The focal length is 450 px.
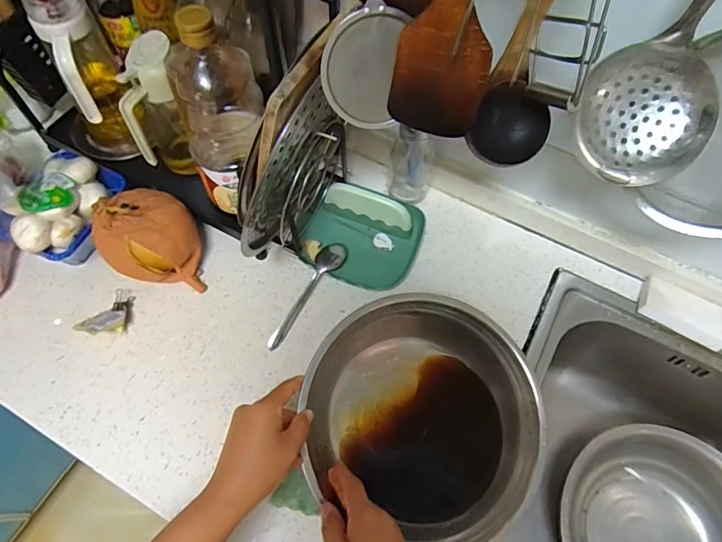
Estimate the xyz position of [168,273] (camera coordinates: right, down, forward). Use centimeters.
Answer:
(-24.2, 0.3, 56.8)

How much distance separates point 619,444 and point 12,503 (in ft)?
3.622

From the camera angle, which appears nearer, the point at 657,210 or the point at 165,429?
the point at 657,210

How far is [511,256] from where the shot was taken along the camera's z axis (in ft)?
2.065

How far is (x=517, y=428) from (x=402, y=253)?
263mm

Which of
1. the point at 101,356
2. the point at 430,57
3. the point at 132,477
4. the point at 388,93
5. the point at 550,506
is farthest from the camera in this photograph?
the point at 550,506

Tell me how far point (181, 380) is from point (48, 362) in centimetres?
16.0

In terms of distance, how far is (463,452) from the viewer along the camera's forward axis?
19.42 inches

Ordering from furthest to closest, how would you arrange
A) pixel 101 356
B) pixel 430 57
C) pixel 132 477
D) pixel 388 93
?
pixel 101 356 > pixel 132 477 > pixel 388 93 > pixel 430 57

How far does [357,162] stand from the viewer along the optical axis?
2.248 feet

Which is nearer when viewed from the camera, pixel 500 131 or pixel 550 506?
pixel 500 131

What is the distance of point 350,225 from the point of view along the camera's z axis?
64.5cm

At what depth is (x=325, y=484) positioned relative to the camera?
42.7 centimetres

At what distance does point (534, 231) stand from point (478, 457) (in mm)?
319

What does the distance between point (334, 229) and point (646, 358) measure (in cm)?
47.8

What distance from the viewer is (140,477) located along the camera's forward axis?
495 millimetres

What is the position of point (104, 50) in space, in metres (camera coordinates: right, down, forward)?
(-0.361, -0.311, 0.638)

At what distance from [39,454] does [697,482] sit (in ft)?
3.661

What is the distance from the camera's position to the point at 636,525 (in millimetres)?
626

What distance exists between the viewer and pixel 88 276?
59.9 centimetres

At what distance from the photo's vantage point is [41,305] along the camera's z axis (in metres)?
0.578

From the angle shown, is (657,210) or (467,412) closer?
(657,210)

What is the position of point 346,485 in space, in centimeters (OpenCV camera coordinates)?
(-1.3, 19.2, 40.4)
